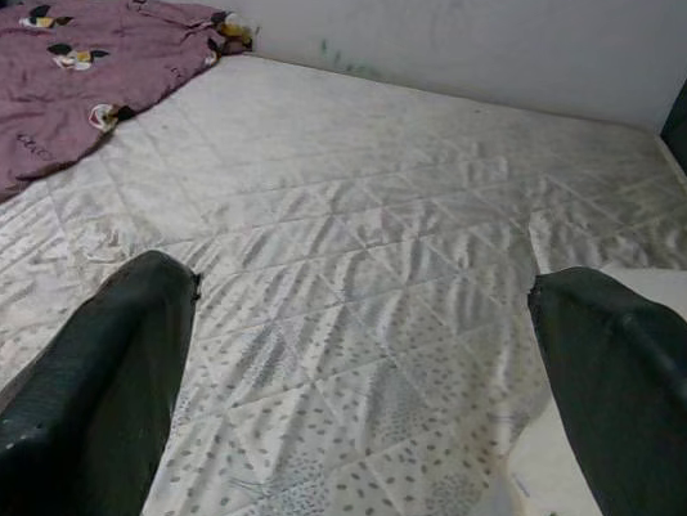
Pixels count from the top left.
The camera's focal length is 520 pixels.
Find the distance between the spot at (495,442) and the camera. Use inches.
About 21.5 in.

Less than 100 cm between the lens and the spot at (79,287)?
Yes.

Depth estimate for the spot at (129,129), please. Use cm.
About 100.1 cm.

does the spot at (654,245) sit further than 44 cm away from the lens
Yes.

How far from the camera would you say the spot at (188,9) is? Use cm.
About 139.4 cm.

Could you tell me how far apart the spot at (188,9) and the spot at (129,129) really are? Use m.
About 0.575 m.

